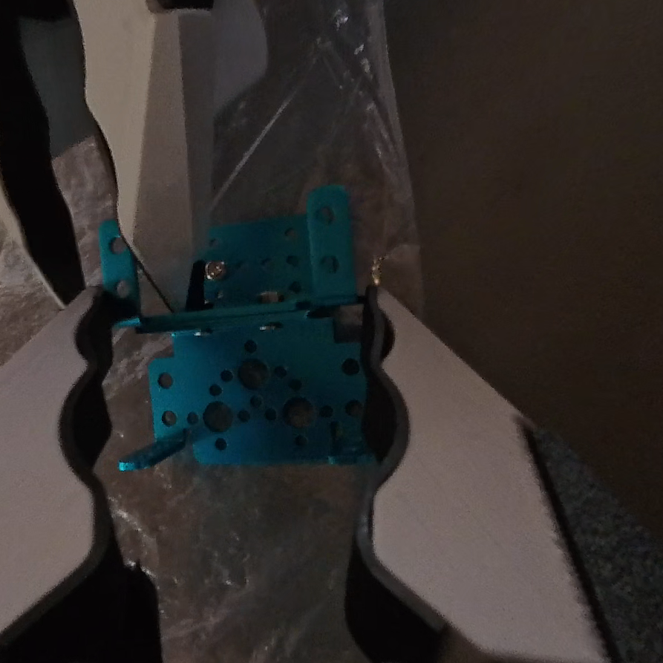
<question>camera to pixel 240,440 distance pls
[A] 148 millimeters [B] 82 millimeters</question>
<answer>A</answer>
<question>Estimate the distance between the camera and pixel 624,1.
[A] 94 millimeters [B] 574 millimeters [C] 172 millimeters [D] 315 millimeters</question>
<answer>C</answer>
<question>Does the camera see pixel 270,357 from a shorter distance than pixel 515,79?
[A] Yes [B] No</question>
<answer>A</answer>
